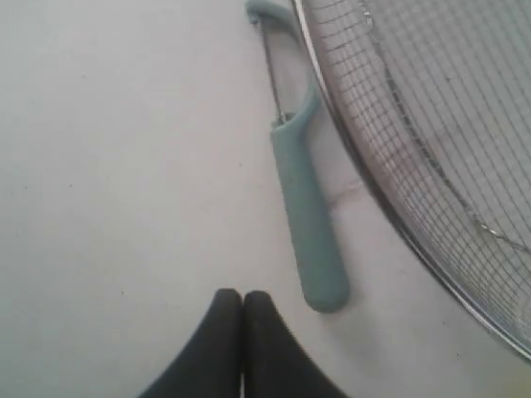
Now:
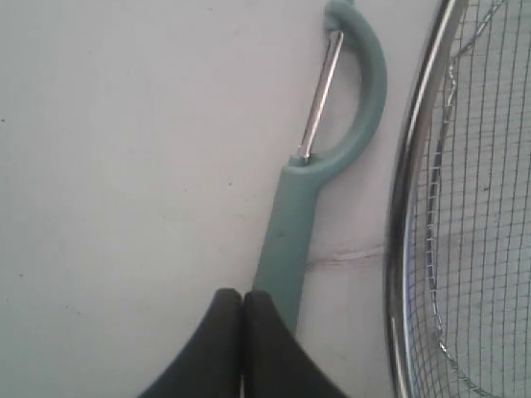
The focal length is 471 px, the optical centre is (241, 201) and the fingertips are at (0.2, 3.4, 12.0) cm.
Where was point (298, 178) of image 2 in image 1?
[282, 133]
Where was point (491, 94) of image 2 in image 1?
[403, 10]
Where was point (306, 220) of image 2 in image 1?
[303, 162]
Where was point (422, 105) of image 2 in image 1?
[311, 34]
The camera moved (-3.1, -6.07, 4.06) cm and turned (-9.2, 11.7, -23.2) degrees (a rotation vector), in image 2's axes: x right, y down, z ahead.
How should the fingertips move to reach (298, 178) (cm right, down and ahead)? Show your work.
Same point in image 1: (282, 133)
Lens distortion: small
With the camera's turn undone = (282, 133) rotated by (9.2, -11.7, 23.2) degrees = (228, 59)
Disparity in y = 59 - 178 = -119 px
Pixels from centre = 59 - 201 = -142 px
Depth = (focal length × move down - pixels from centre × move ahead) / disparity = (471 × (-6.07) - (-142) × 4.06) / (-119) = (-2858.97 - (-576.52)) / (-119) = -2282.45 / (-119) = 19.2 cm
Right of the camera = (x - centre x) × depth / focal length = (298 - 241) × 19.2 / 471 = 2.3 cm
Down from the camera = (y - centre y) × depth / focal length = (178 - 201) × 19.2 / 471 = -0.9 cm
From the fingertips = (right, down, depth) - fingertips = (2.3, -0.9, 19.2) - (0.2, 3.4, 12.0) = (2.1, -4.3, 7.2) cm
Between the fingers? no
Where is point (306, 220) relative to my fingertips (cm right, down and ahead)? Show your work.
Same point in image 1: (303, 162)
Lens distortion: small
With the camera's turn undone = (303, 162) rotated by (9.2, -11.7, 23.2) degrees = (235, 96)
Disparity in y = 96 - 220 = -124 px
Pixels from centre = 96 - 201 = -105 px
Depth = (focal length × move down - pixels from centre × move ahead) / disparity = (471 × (-6.07) - (-105) × 4.06) / (-124) = (-2858.97 - (-426.3)) / (-124) = -2432.67 / (-124) = 19.6 cm
Right of the camera = (x - centre x) × depth / focal length = (306 - 241) × 19.6 / 471 = 2.7 cm
Down from the camera = (y - centre y) × depth / focal length = (220 - 201) × 19.6 / 471 = 0.8 cm
From the fingertips = (right, down, depth) - fingertips = (2.7, 0.8, 19.6) - (0.2, 3.4, 12.0) = (2.5, -2.6, 7.6) cm
Between the fingers? no
